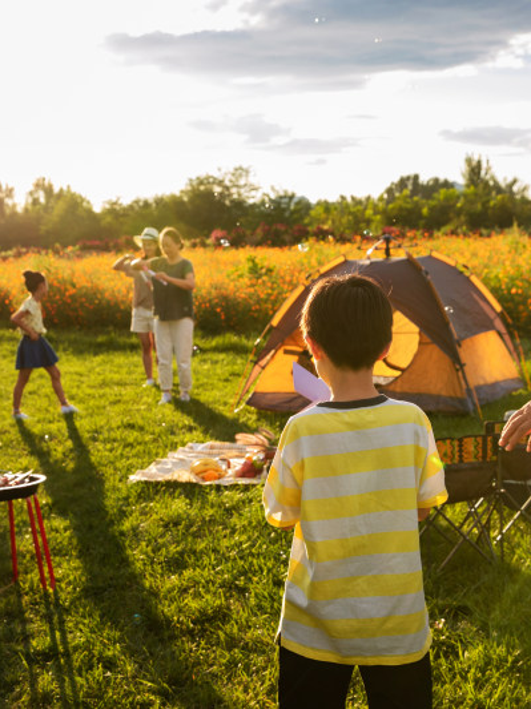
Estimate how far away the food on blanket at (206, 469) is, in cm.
572.7
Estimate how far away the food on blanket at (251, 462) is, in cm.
585.2
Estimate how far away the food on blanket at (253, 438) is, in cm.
653.5
